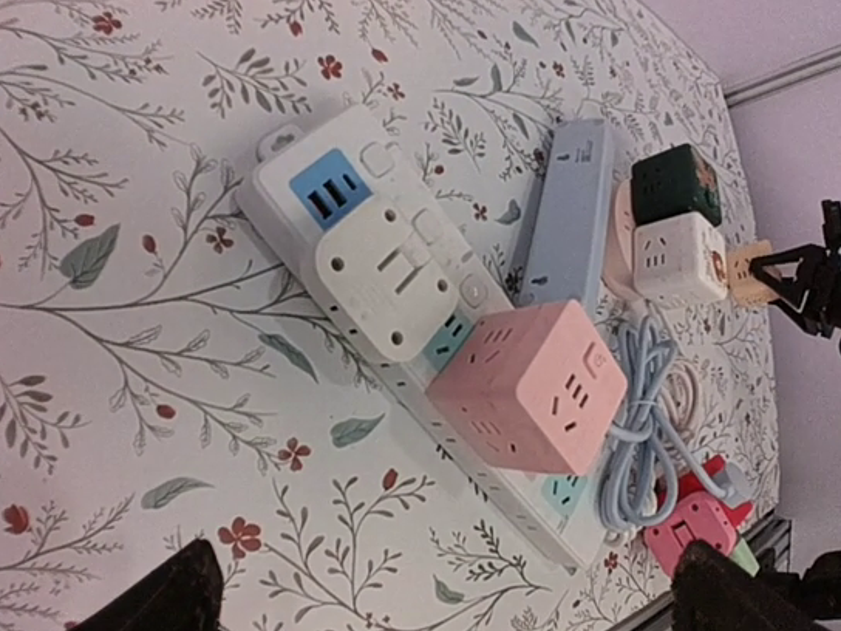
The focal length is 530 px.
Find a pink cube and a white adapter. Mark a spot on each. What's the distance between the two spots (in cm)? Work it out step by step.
Pink cube: pixel (532, 401), depth ≈ 20.6 cm
White adapter: pixel (390, 277), depth ≈ 22.2 cm
Difference across the image ≈ 7.7 cm
Depth difference = 22.2 − 20.6 = 1.6 cm
Straight-line distance = √(difference across the image² + depth difference²) = √(7.7² + 1.6²) = 7.9 cm
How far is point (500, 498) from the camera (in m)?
0.288
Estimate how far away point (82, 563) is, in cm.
15.9
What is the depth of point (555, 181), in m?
0.354
